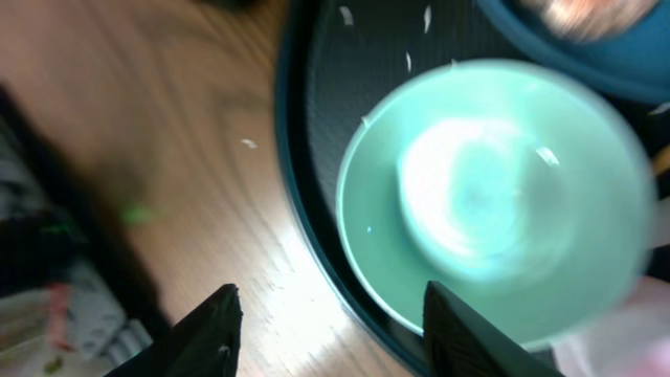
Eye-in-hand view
<question>What's the sideways correction so the jaws line up with the pale mint bowl near [496, 193] (centimeters)?</question>
<answer>right by 9.0</answer>
<question>To get the tool pointing straight at the large dark blue bowl near [620, 63], which way do I go and by how much (centimeters)?</question>
<answer>right by 13.8, then up by 5.8</answer>
<question>In the direction the fingers point, how far is the large dark blue bowl near [620, 63] ahead of the jaws (centimeters)? Leave out the unit.</question>
<answer>10.1</answer>
<question>Quick check: fingertips to the pale mint bowl near [496, 193], along the approach axis, how far (centimeters)? Leave out the unit.</question>
<answer>9.7</answer>
